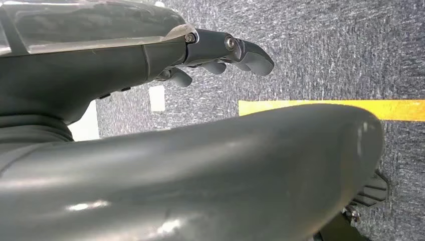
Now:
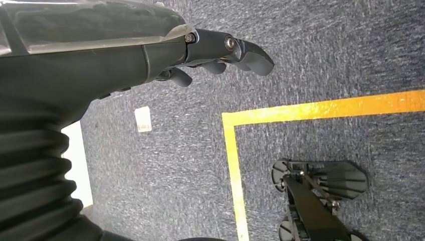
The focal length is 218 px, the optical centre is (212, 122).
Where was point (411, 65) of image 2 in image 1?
out of view
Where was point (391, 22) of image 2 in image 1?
out of view
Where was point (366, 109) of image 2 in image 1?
[399, 114]
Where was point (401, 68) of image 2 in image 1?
out of view
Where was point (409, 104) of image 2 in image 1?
out of view
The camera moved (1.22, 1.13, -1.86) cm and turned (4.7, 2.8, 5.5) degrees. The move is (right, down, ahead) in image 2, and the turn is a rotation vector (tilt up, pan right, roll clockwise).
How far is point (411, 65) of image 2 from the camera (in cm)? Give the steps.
Same point in image 1: out of view, so can't triangulate
Depth ≈ 34.9 cm
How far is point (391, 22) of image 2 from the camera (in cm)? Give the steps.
Same point in image 1: out of view, so can't triangulate
Depth ≈ 35.6 cm
